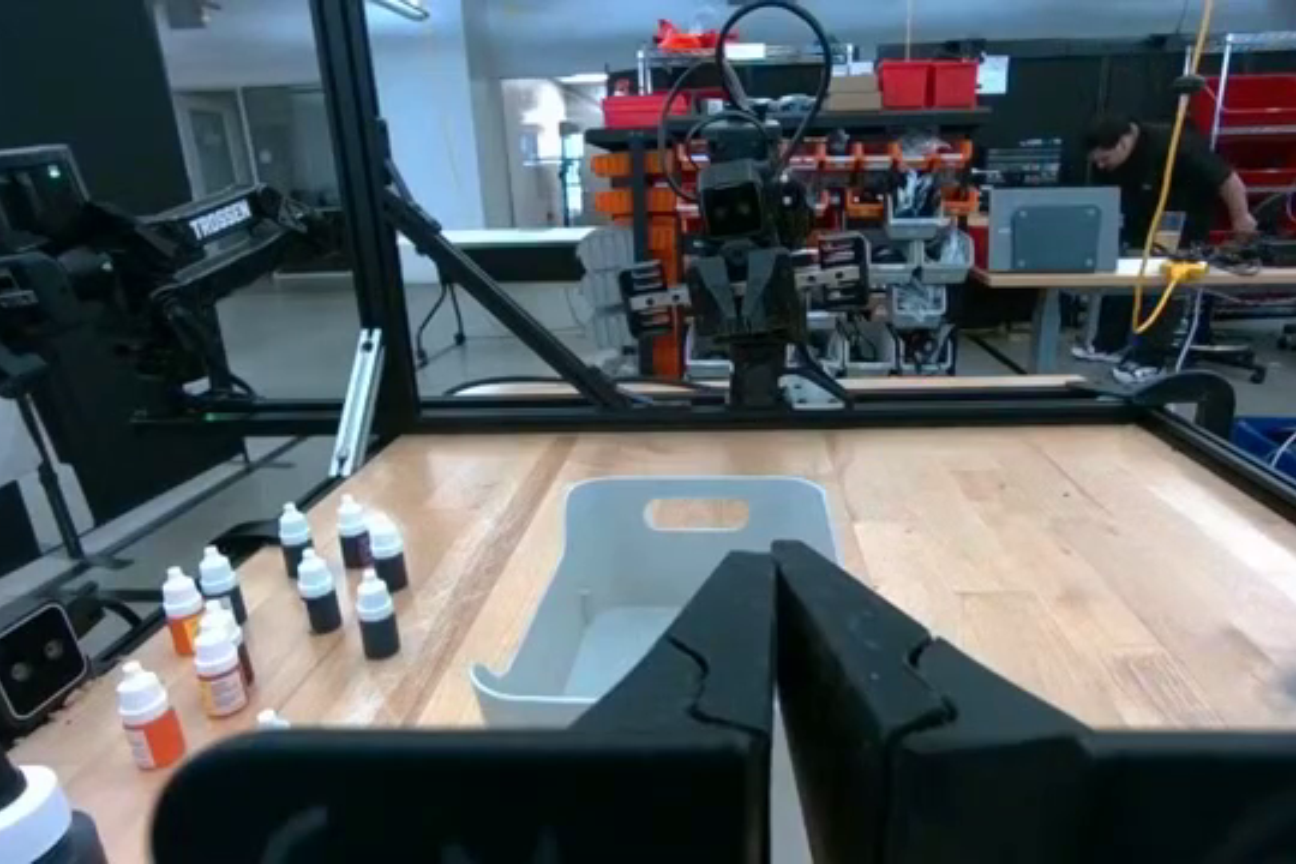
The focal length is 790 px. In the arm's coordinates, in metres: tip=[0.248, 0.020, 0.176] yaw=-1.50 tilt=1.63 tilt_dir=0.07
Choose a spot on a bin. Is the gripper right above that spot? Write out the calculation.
Bin: pixel (646, 589)
Spot straight below the gripper: below the picture
Error right in the picture ~ -0.046 m
Error up in the picture ~ 0.303 m
Picture right, in the arm's axes = (cos(yaw), sin(yaw)) = (cos(-1.50), sin(-1.50)) = (0.071, -0.997)
Picture up, in the arm's axes = (-sin(yaw), cos(yaw)) = (0.997, 0.071)
Move = error right * picture right + error up * picture up = -0.046 * (0.071, -0.997) + 0.303 * (0.997, 0.071) = (0.299, 0.067) m
Target = tip + move = (0.248, 0.020) + (0.299, 0.067) = (0.547, 0.087) m
Distance to move = sqrt(0.299**2 + 0.067**2) = 0.306 m
Lined up (within 0.02 m)? 0.306 >= 0.02, so no
